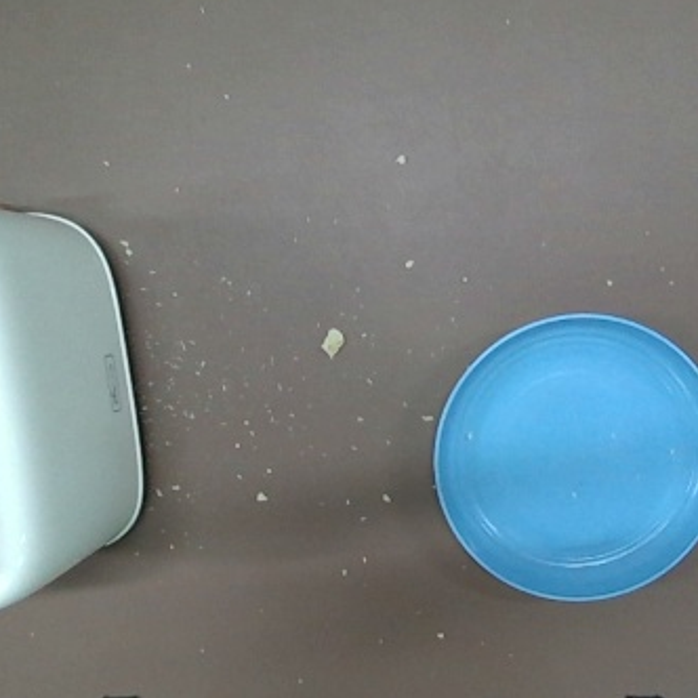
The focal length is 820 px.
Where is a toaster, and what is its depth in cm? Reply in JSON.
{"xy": [7, 286], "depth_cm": 42.4}
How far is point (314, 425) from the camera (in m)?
0.578
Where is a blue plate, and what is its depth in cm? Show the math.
Position in the image: (583, 427)
Endpoints: (581, 314), (581, 600)
Apparent size = 600 - 314 = 286 px
Physical size: about 20.2 cm
Distance from the camera = focal length * physical size / apparent size = 820 * 20.2 / 286 = 57.9 cm
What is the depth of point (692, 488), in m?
0.572
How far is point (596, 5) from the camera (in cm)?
53.8
